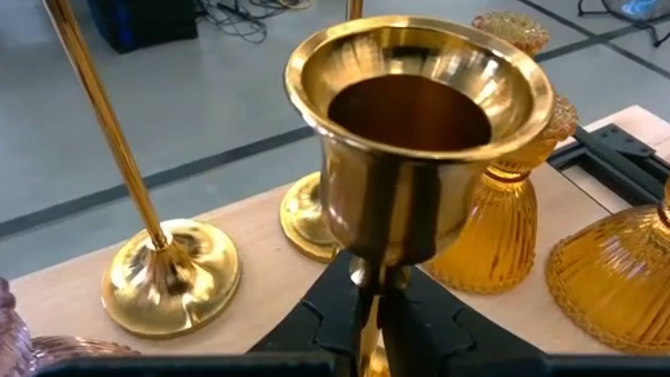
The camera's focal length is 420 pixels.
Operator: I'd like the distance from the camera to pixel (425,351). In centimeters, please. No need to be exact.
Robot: Its depth is about 7 cm.
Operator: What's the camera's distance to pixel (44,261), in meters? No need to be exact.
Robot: 1.35 m, roughly.
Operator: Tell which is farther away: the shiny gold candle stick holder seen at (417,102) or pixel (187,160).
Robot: Looks like pixel (187,160).
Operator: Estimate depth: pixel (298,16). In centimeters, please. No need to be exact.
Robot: I'd estimate 263 cm.
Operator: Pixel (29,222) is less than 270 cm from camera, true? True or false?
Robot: true
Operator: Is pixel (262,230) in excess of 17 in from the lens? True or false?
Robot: false
